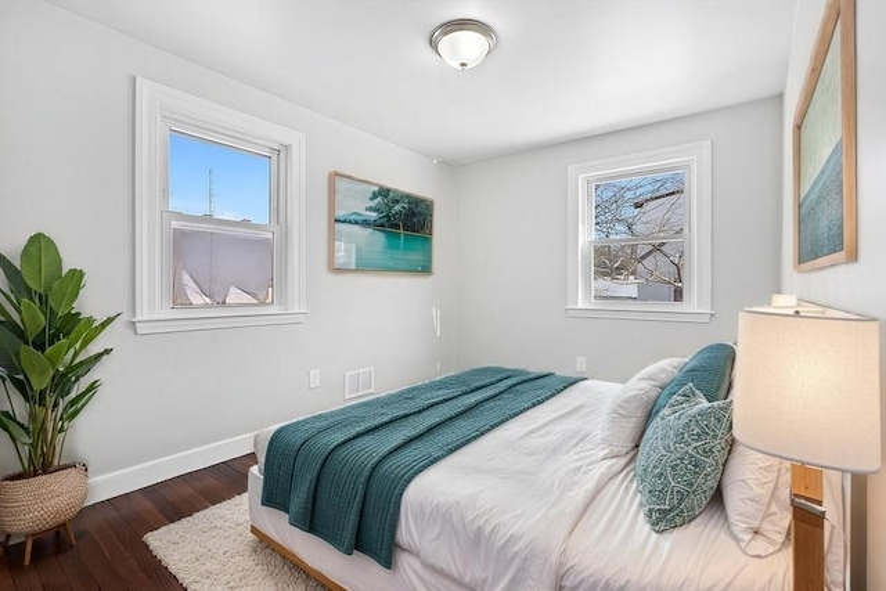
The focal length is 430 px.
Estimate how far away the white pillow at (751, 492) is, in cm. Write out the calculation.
Opposite edges: (753, 449), (756, 556)
Actual span: about 26.0 cm
Apparent span = sqrt((756 - 753)^2 + (556 - 449)^2) = 107 px
Distance = focal length * actual span / apparent span = 430 * 26.0 / 107 = 104.5 cm
